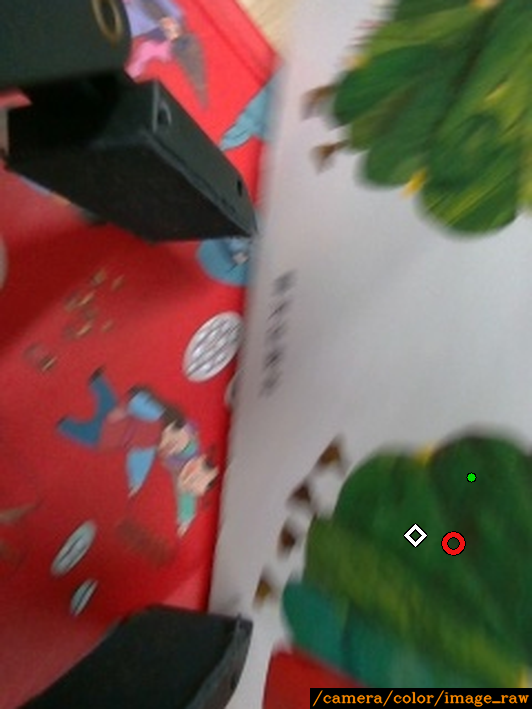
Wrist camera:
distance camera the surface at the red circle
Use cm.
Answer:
about 6.3 centimeters
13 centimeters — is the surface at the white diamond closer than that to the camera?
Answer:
yes
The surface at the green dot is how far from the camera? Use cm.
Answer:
about 7.0 centimeters
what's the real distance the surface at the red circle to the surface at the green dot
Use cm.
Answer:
about 1.1 centimeters
